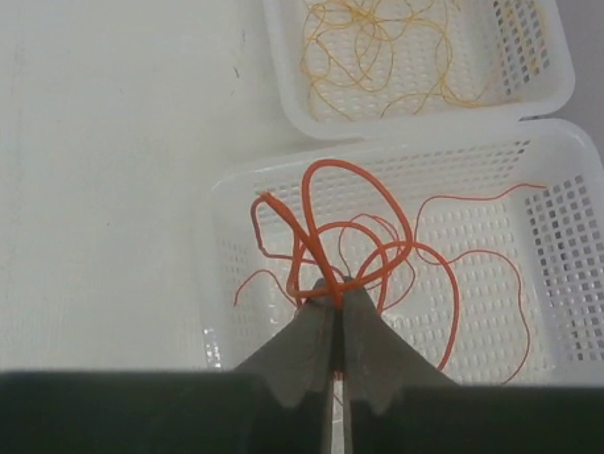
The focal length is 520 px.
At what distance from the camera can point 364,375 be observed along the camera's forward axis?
77mm

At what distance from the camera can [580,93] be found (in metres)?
0.519

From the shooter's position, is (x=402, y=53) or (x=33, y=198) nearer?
(x=33, y=198)

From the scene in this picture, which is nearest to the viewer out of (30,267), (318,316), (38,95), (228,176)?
(318,316)

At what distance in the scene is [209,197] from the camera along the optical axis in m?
0.407

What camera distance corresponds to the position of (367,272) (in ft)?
1.628

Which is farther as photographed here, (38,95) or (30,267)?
(38,95)

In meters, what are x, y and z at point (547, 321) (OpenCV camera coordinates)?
(0.241, 0.092, 0.484)

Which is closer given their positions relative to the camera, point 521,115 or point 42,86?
point 521,115

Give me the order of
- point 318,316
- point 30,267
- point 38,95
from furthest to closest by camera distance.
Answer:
point 38,95
point 30,267
point 318,316

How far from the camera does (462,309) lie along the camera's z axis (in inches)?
19.28

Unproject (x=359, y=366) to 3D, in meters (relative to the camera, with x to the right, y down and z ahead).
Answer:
(0.009, 0.022, 0.082)

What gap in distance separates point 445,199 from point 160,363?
31.3cm

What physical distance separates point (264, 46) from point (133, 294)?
285 mm

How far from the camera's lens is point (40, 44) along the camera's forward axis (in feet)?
1.769

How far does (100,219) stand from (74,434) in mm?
500

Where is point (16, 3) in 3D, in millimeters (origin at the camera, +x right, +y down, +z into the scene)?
(-292, -230, 549)

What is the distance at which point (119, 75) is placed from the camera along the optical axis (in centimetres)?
53.5

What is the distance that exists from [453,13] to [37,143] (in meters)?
0.452

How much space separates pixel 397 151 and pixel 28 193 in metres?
0.348

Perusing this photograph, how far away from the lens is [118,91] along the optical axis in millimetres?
531

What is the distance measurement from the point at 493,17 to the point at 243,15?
266mm

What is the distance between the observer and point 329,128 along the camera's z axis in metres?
0.423
